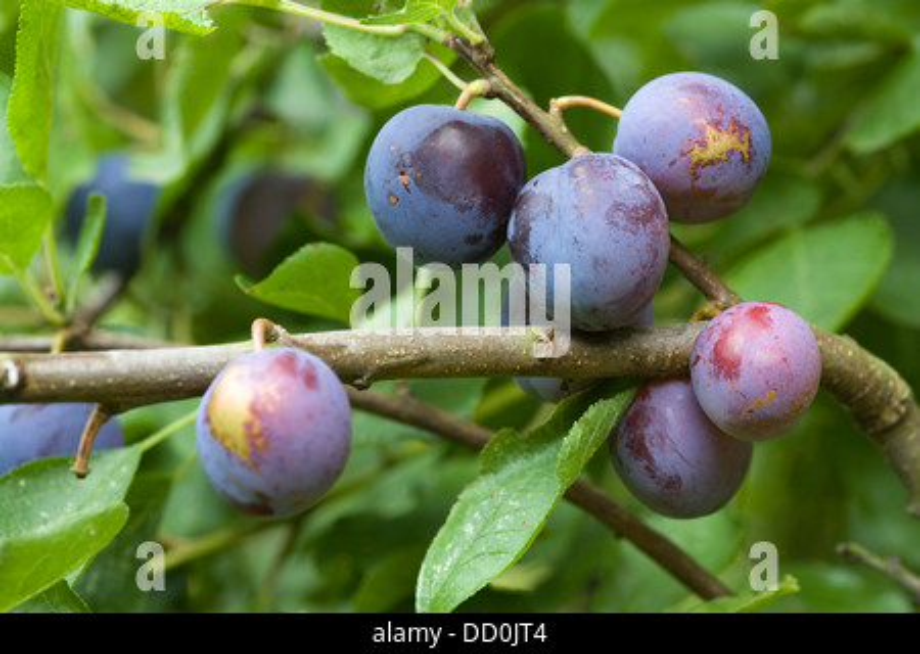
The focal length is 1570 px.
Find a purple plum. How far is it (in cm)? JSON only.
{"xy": [274, 432], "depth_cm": 26.1}
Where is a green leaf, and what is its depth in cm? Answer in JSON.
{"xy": [514, 497], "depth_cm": 29.3}
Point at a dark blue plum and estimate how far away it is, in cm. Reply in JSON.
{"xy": [595, 238], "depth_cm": 28.0}
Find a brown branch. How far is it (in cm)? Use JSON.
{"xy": [573, 495], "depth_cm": 34.4}
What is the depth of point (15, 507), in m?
0.311
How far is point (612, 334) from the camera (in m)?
0.301
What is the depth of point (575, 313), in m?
0.288
